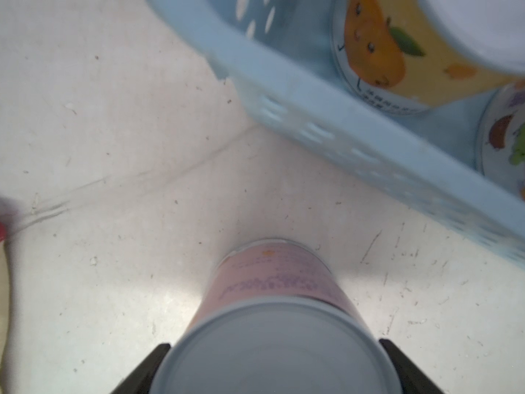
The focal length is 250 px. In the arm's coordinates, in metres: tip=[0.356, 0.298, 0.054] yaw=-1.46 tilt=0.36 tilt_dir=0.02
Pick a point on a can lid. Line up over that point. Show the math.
Can lid: at (280, 369)
Where the gripper would land: (273, 355)
Offset right in the image ~ 0.000 m
Offset up in the image ~ 0.010 m (measured parallel to the ground, though from here the point appears below the landing spot)
Image right, in the arm's axes = (cos(yaw), sin(yaw)) = (cos(-1.46), sin(-1.46)) = (0.111, -0.994)
Image up, in the arm's axes = (-sin(yaw), cos(yaw)) = (0.994, 0.111)
Move = offset right * image right + offset up * image up = 0.000 * (0.111, -0.994) + 0.010 * (0.994, 0.111) = (0.010, 0.001) m
New position = tip + move = (0.356, 0.298) + (0.010, 0.001) = (0.366, 0.299) m
Length of the move = sqrt(0.010**2 + 0.001**2) = 0.010 m
Lined up before moving (within 0.02 m)? 0.010 < 0.02, so yes
